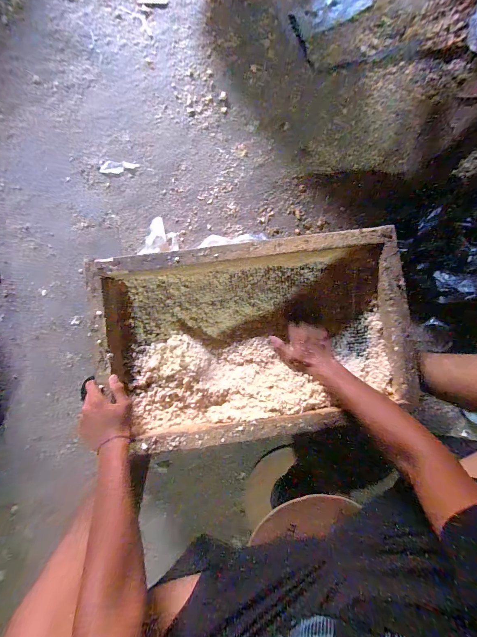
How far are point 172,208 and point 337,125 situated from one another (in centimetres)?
54.2

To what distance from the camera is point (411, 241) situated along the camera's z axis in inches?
29.11

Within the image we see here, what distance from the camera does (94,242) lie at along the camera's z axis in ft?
2.74

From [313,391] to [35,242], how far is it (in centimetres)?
89.3

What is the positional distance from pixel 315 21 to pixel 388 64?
248mm

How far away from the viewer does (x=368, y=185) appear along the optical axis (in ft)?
2.58

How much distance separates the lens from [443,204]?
684mm

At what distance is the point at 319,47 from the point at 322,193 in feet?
1.41

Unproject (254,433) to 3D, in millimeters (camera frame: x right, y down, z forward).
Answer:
(31, 219, 525)

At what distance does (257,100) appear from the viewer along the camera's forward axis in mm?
846

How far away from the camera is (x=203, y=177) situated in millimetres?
843

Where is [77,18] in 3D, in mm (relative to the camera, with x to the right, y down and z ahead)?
(-485, -904, 862)

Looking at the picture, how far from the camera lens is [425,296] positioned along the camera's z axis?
747 mm

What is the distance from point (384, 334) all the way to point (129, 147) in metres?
0.88

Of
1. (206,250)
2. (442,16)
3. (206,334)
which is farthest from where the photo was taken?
(442,16)

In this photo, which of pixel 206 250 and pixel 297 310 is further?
pixel 297 310

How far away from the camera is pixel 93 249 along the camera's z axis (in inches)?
32.91

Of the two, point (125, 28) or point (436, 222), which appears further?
point (125, 28)

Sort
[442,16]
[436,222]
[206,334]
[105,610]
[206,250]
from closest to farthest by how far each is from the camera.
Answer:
[105,610], [206,250], [206,334], [436,222], [442,16]

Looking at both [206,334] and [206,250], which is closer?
[206,250]

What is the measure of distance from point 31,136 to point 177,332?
31.84 inches

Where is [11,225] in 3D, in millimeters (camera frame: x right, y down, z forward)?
(-676, -274, 841)

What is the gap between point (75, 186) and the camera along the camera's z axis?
2.777ft
